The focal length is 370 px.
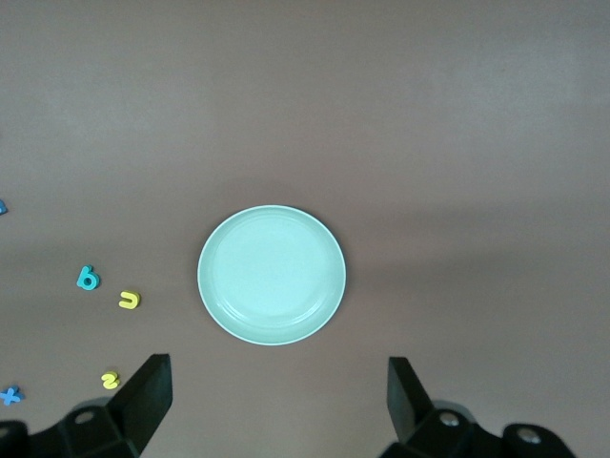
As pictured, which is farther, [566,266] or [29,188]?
[566,266]

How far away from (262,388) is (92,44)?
52.2 cm

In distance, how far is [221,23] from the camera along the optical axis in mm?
452

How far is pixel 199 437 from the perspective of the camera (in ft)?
1.883

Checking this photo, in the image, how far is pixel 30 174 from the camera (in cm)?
48.1

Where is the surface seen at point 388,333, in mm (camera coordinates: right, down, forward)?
(120, 153, 547)

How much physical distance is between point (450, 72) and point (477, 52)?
4.1 cm

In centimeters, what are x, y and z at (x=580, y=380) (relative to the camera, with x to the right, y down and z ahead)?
(43.0, 23.5, 57.5)

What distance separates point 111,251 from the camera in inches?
19.94

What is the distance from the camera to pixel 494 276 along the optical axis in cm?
53.3

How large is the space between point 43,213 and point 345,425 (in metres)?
0.538

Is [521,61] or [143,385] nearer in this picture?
[143,385]

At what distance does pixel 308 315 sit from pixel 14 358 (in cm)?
43.4

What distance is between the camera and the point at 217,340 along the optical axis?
54.0 cm

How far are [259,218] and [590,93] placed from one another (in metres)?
0.470

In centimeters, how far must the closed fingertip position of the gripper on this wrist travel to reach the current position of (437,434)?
8.0

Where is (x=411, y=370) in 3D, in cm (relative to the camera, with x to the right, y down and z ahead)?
(3.8, 5.1, 13.4)

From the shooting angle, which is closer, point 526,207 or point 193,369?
point 526,207

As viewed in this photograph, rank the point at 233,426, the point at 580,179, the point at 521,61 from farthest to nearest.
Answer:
the point at 233,426 > the point at 580,179 > the point at 521,61

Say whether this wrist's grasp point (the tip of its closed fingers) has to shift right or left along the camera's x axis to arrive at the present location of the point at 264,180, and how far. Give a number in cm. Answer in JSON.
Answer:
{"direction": "left", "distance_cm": 4.7}

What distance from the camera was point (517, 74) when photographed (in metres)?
0.478

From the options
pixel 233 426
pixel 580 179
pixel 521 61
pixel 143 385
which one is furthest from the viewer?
pixel 233 426

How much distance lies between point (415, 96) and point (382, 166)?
0.098 meters

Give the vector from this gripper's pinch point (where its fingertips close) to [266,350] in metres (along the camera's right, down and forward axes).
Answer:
(-0.050, 0.118, 0.382)

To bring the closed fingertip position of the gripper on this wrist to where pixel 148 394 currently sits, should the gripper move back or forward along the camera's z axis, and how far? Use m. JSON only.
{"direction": "back", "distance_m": 0.036}

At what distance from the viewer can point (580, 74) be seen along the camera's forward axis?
18.91 inches

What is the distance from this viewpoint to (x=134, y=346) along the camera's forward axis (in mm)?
538
